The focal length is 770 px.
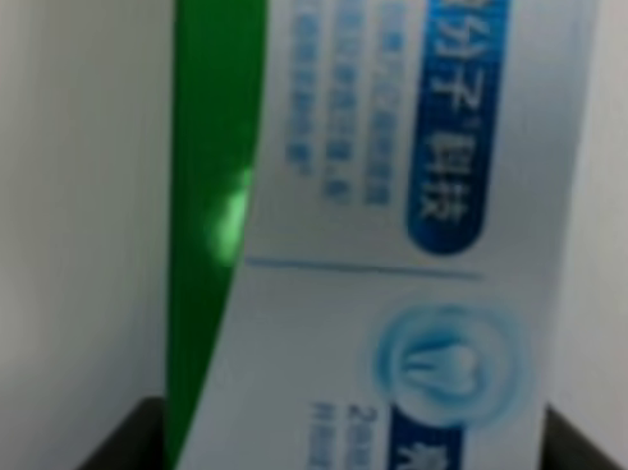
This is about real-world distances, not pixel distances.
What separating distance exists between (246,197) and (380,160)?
1.6 cm

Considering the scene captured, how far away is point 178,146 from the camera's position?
0.290 ft

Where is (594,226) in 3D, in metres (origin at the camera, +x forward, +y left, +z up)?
(0.134, -0.047, 0.001)

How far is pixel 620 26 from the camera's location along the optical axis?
0.131 metres

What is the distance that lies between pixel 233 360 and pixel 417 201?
2.9cm

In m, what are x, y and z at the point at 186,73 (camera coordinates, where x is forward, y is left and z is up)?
(0.087, 0.014, 0.018)

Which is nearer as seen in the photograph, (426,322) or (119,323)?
(426,322)

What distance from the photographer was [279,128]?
0.088 m

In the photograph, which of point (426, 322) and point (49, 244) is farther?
point (49, 244)

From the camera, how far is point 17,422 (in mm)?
140

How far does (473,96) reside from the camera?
0.286 feet

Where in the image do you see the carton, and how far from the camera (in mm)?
(388, 194), 89 mm

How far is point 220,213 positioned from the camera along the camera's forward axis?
0.090m

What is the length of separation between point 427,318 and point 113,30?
0.076m

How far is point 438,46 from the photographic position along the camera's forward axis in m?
0.086

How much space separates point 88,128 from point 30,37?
18 mm

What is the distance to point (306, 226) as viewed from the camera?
90mm
